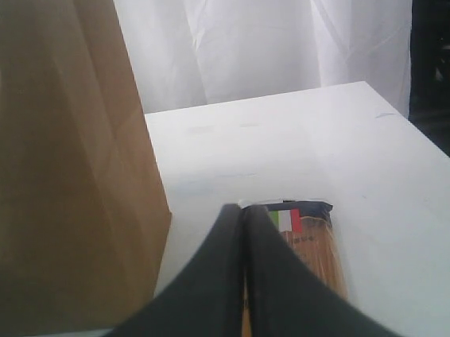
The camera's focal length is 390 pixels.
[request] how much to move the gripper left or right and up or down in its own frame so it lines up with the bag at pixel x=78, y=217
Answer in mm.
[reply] 108 mm to the left, then 74 mm down.
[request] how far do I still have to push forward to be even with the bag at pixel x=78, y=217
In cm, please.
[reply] 12.9 cm.
